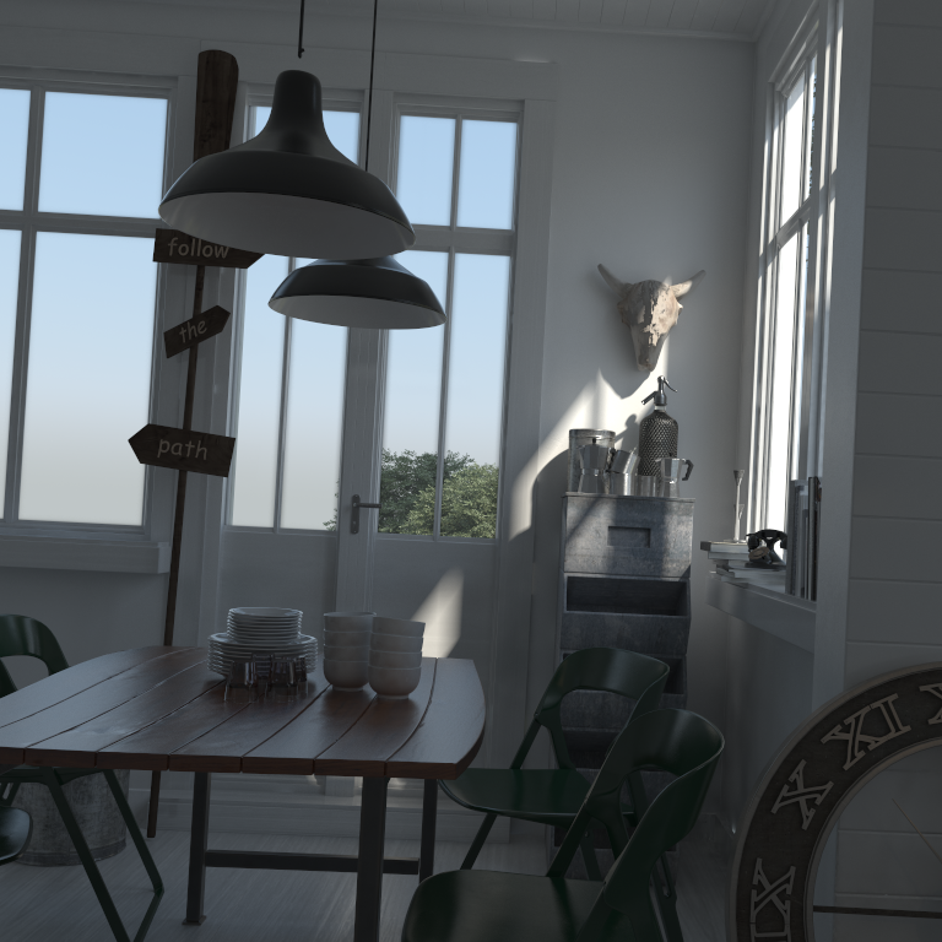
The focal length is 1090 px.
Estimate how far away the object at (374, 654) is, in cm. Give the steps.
Endpoints: (323, 654), (421, 654)
True size ≈ 26.5 cm
Size in the image = 421 - 323 = 98 px
Distance = focal length * true size / size in the image = 1090 * 26.5 / 98 = 294.7 cm
